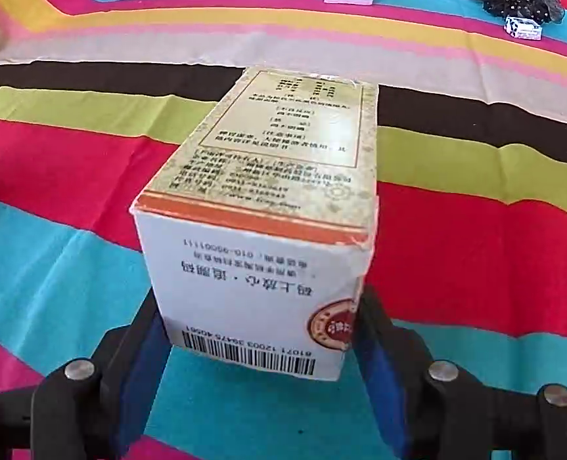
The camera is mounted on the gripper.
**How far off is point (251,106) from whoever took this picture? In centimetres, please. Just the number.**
11.4

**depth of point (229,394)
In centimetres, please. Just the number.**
11.8

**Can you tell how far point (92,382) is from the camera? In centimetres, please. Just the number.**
7.3

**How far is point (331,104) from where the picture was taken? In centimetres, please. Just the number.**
11.7

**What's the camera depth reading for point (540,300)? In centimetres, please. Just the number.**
12.8

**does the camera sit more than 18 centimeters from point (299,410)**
nope

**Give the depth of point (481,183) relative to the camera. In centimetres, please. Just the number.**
17.0

